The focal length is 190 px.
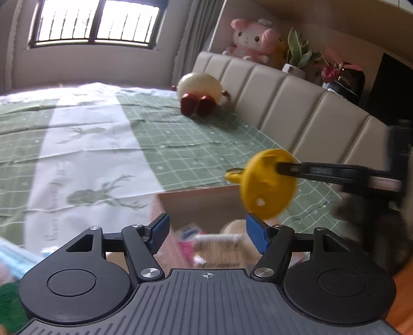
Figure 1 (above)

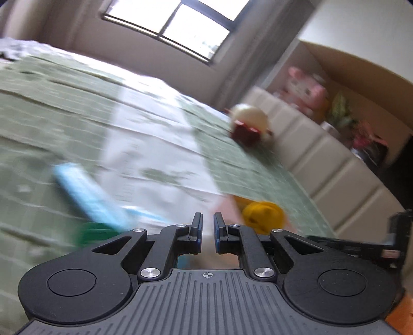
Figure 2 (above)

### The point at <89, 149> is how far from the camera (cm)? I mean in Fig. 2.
That's 35.5 cm.

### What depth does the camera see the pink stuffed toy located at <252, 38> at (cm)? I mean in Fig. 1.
About 104.2 cm.

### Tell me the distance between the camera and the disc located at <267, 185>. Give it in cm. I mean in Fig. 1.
Close to 25.2 cm.

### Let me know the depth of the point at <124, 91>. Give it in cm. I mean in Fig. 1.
I'd say 95.5 cm.

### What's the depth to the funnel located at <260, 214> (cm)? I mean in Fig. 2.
Estimated at 40.8 cm.

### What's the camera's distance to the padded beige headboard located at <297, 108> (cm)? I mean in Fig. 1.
Looks like 64.8 cm.

